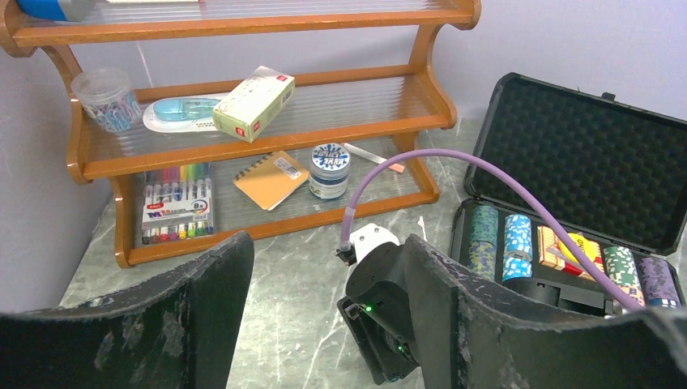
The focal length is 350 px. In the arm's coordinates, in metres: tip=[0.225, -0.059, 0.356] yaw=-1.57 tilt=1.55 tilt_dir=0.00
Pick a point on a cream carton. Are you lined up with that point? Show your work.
Cream carton: pixel (246, 109)
Spot straight below the gripper: (306, 354)
Offset right in the picture ~ -0.095 m
Offset up in the picture ~ 0.267 m
Picture right, in the arm's axes = (cos(yaw), sin(yaw)) = (cos(-1.57), sin(-1.57)) = (0.001, -1.000)
Picture up, in the arm's axes = (-sin(yaw), cos(yaw)) = (1.000, 0.001)
Move = offset right * picture right + offset up * picture up = -0.095 * (0.001, -1.000) + 0.267 * (1.000, 0.001) = (0.267, 0.095) m
Target = tip + move = (0.225, -0.059) + (0.267, 0.095) = (0.492, 0.036) m
Distance to move = sqrt(0.267**2 + 0.095**2) = 0.283 m
Lined up (within 0.02 m)? 0.283 >= 0.02, so no
